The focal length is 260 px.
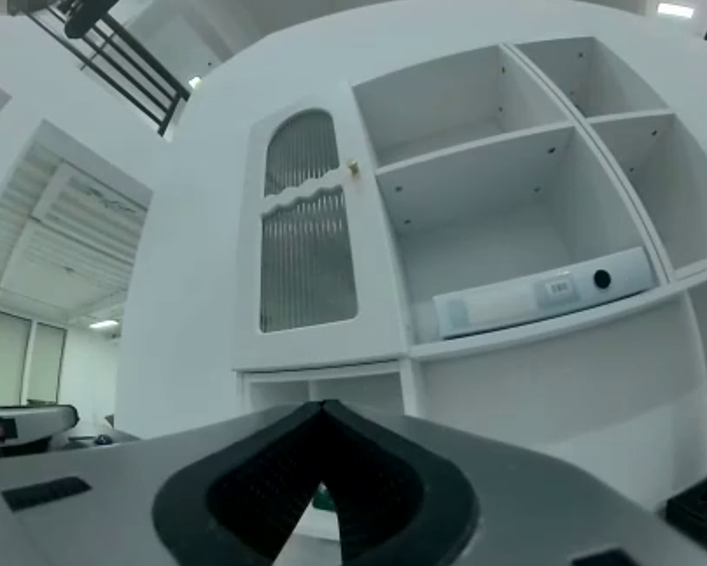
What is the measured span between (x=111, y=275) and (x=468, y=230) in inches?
146.83

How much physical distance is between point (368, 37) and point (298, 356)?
1563 millimetres

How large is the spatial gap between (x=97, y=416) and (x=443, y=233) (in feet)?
23.035

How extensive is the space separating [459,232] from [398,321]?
14.93 inches

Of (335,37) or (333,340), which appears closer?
(333,340)

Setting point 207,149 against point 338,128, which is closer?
point 338,128

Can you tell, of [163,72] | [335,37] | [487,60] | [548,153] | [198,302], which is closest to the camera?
[548,153]

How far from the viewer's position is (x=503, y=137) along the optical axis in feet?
1.337

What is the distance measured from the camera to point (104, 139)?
3.146ft

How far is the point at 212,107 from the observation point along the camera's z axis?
1395 mm

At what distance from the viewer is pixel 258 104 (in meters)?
1.176

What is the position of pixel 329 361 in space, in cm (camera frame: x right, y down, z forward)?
(-3.3, 11.3, 37.0)

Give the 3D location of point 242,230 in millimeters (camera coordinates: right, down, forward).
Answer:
(-231, -110, 514)

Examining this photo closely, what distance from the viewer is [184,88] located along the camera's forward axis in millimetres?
1707

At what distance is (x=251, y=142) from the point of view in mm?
610

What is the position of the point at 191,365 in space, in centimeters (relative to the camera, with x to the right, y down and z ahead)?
(-53.9, 28.6, 77.6)

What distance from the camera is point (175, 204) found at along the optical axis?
1.130m

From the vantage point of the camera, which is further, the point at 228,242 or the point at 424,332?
the point at 228,242

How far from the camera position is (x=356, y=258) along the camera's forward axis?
40.7cm

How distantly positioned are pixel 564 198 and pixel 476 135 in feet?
1.107

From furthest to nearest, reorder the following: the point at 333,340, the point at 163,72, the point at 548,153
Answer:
the point at 163,72, the point at 548,153, the point at 333,340

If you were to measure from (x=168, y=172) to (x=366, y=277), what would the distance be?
158.6cm

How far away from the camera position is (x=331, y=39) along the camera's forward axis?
1.196 m
